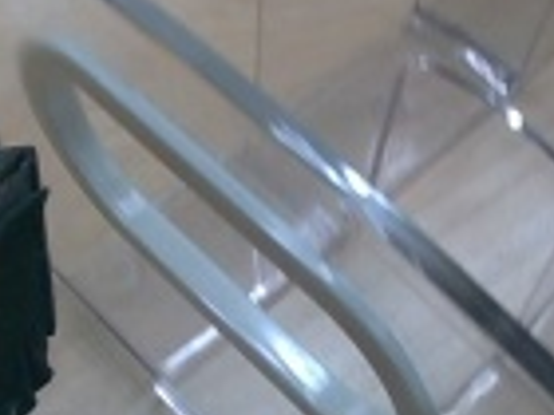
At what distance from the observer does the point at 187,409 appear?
22.6 centimetres

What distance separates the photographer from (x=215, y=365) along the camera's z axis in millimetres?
232

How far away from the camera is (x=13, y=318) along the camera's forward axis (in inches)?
3.69

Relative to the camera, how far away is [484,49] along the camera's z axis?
0.984 feet

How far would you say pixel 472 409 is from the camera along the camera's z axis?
0.742 feet

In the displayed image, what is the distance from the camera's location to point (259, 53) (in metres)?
0.295

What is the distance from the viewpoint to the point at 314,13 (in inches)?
12.06

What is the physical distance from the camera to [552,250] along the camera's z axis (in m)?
0.255

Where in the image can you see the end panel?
(282, 310)
